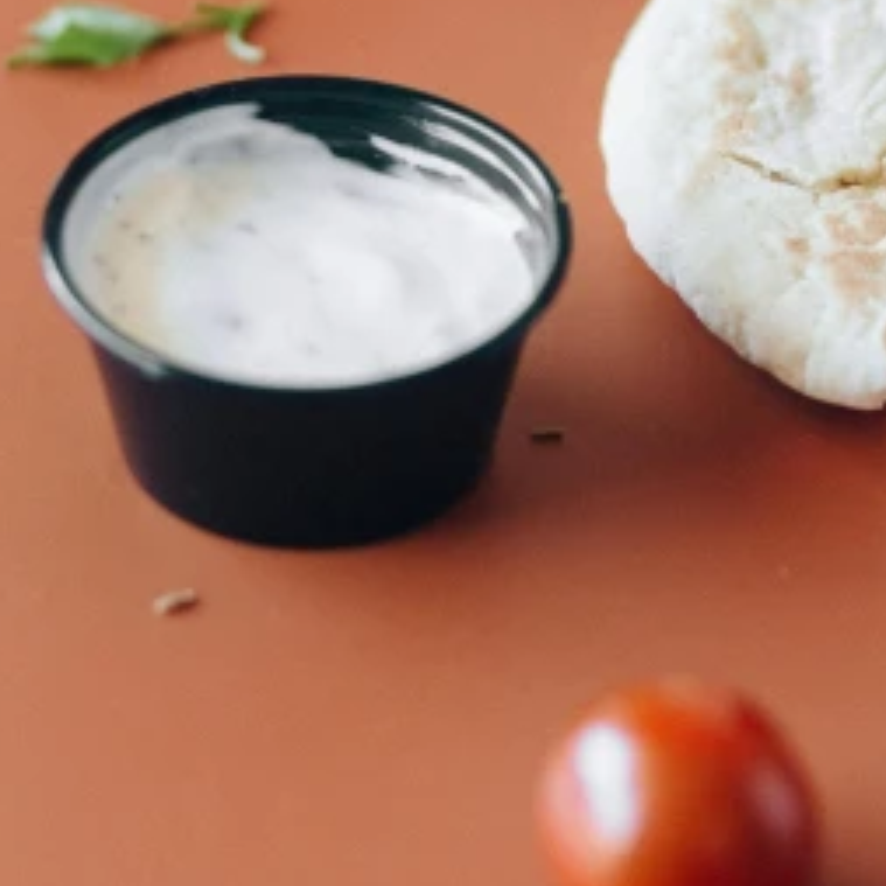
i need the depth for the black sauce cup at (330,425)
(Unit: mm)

501 millimetres

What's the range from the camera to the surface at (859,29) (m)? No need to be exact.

0.57 metres

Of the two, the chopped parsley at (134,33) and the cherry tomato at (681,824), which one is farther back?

the chopped parsley

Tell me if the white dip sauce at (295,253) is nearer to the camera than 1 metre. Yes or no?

yes

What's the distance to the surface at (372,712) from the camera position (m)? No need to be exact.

0.50 metres

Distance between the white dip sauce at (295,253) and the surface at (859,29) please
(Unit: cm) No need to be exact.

9 centimetres

